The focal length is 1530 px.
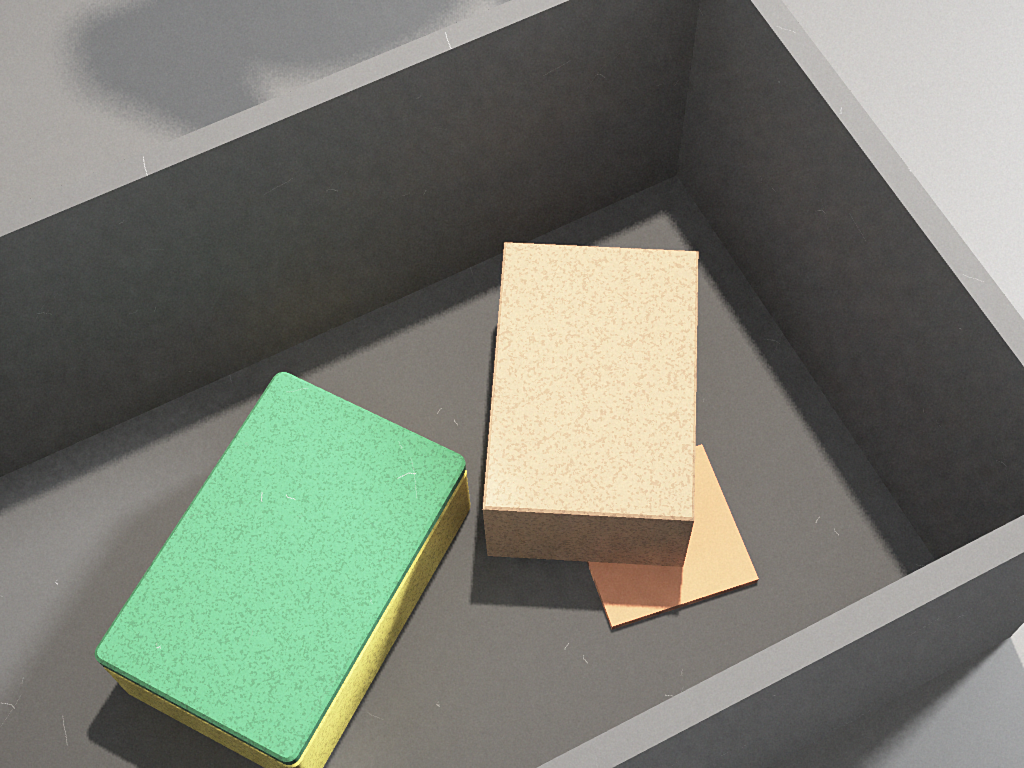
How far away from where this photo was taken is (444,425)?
49.8cm

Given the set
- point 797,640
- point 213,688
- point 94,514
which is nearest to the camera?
point 797,640

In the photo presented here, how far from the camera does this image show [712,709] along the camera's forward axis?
0.337 metres

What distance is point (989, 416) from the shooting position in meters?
0.400

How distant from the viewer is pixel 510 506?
1.436ft

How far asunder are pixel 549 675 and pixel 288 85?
0.243 metres

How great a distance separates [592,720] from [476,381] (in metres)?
0.119

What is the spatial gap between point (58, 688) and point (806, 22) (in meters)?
0.354

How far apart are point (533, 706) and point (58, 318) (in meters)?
0.180

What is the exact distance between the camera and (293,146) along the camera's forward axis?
1.385 feet

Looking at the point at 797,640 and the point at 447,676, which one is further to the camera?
the point at 447,676

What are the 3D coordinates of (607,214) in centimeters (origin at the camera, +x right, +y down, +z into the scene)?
(3.3, -5.9, 53.3)

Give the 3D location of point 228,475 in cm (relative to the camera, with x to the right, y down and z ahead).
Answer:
(-8.4, 2.7, 45.1)

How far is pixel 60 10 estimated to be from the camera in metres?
0.582

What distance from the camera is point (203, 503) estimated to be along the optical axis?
1.468ft

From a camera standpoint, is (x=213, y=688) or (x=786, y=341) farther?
(x=786, y=341)

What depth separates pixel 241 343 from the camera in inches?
19.49
